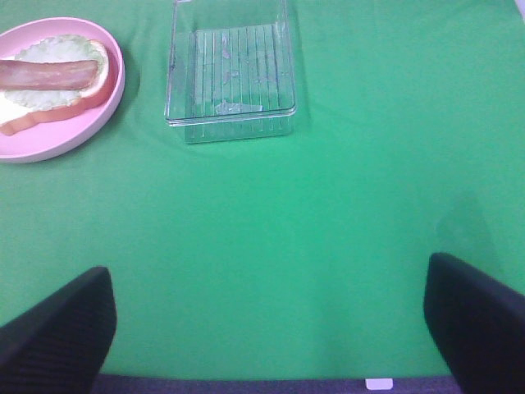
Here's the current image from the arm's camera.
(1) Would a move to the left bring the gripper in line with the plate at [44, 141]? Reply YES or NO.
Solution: YES
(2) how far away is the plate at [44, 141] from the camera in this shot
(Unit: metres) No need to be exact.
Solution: 0.46 m
